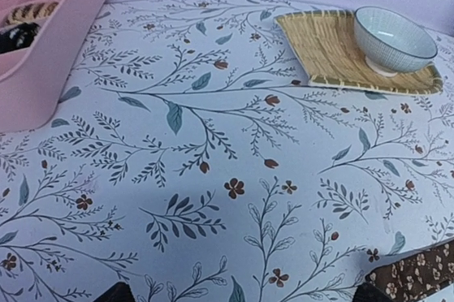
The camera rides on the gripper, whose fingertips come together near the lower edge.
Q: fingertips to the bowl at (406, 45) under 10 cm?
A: nope
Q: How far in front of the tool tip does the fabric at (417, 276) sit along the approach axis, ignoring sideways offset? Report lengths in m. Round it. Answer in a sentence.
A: Along where the gripper points, the separation between its tips and the fabric at (417, 276) is 0.07 m.
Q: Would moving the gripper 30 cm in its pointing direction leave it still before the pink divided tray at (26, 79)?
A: nope
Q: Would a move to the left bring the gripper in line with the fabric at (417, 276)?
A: nope
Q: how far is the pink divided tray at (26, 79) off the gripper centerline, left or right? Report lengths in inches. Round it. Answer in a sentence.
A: The off-center distance of the pink divided tray at (26, 79) from the gripper centerline is 7 in to the left.
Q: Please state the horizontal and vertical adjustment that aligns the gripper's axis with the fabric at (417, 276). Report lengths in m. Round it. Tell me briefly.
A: It's 0.15 m to the right and 0.08 m down.
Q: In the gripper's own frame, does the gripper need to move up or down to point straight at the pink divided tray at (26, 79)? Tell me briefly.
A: It's up in the gripper's frame.
